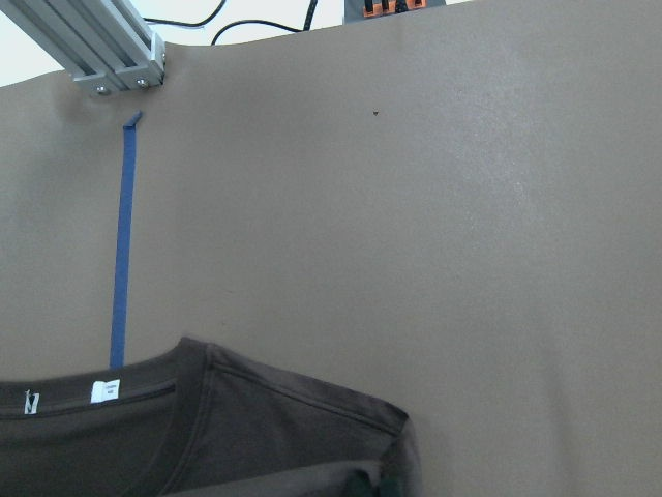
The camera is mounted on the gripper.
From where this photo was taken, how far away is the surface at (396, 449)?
266 mm

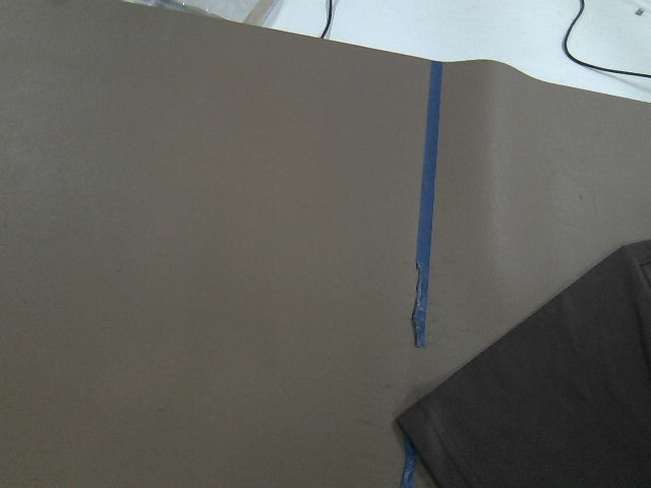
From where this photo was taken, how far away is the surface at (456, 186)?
359 mm

